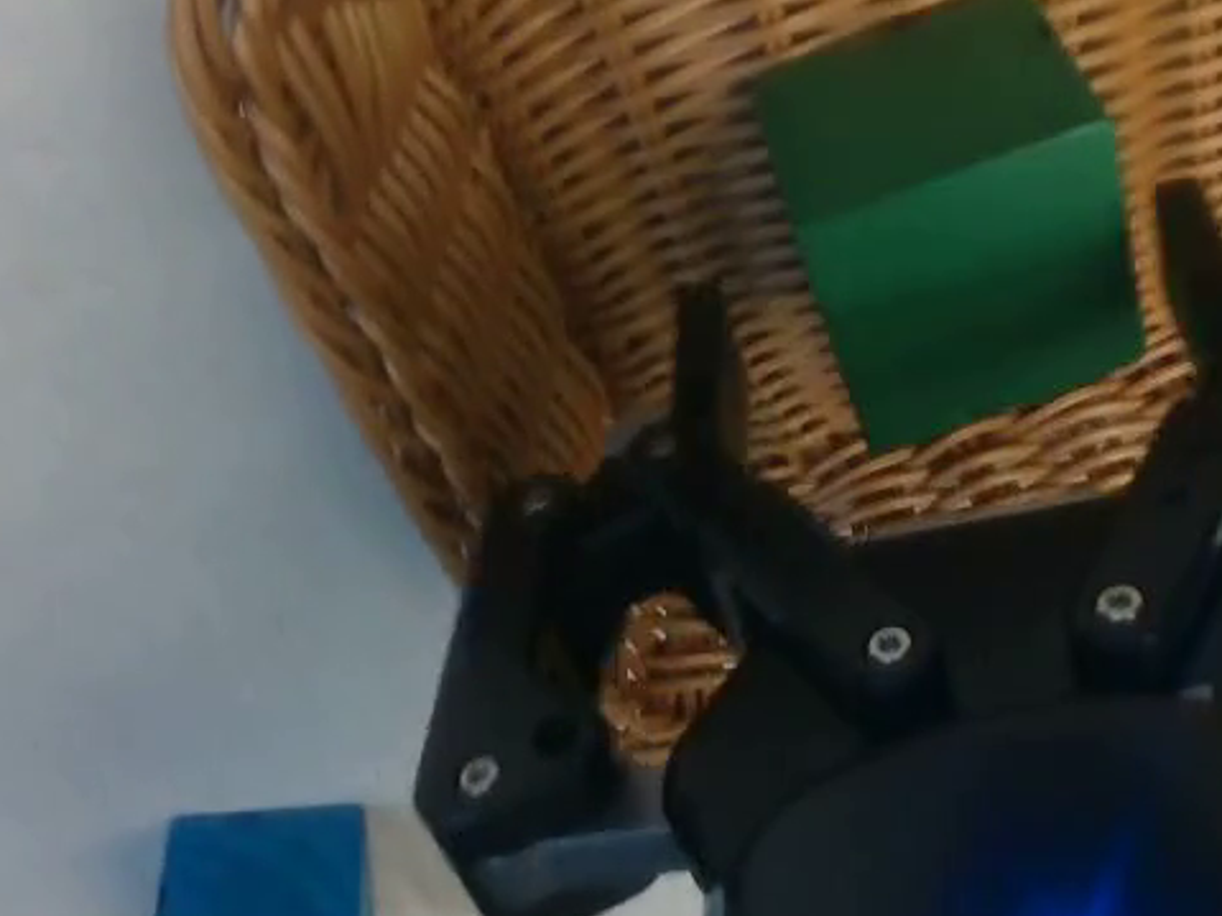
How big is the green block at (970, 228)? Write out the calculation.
Real size ≈ 6.9 cm
Opposite edges: (900, 20), (1028, 402)
Apparent size = √((1028 - 900)² + (402 - 20)²) = 403 px
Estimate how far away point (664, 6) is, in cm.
26.4
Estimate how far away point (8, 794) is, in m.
0.387
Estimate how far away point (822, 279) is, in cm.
23.9
